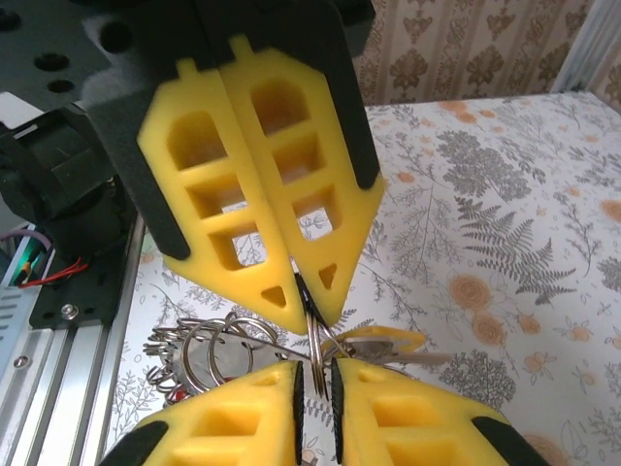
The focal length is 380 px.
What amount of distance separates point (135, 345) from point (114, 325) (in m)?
0.032

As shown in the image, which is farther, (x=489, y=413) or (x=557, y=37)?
(x=557, y=37)

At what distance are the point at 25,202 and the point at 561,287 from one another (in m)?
0.482

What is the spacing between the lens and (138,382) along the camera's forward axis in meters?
0.304

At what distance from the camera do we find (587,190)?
468 mm

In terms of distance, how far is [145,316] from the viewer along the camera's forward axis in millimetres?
345

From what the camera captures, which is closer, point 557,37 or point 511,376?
point 511,376

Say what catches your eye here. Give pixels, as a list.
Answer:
- yellow tag [409, 340]
- keys [209, 354]

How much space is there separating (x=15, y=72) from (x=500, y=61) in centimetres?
76.0

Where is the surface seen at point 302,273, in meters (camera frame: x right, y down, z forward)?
(-0.003, 0.009, 0.086)

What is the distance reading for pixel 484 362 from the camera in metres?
0.317

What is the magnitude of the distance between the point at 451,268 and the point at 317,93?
34.4cm

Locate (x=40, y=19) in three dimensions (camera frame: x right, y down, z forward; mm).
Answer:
(-52, -40, 71)

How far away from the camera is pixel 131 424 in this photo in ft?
0.927

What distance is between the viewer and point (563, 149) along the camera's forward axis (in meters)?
0.528

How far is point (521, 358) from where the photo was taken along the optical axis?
0.320 m

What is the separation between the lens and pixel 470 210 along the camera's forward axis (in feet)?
1.451

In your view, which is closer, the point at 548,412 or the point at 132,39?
the point at 132,39
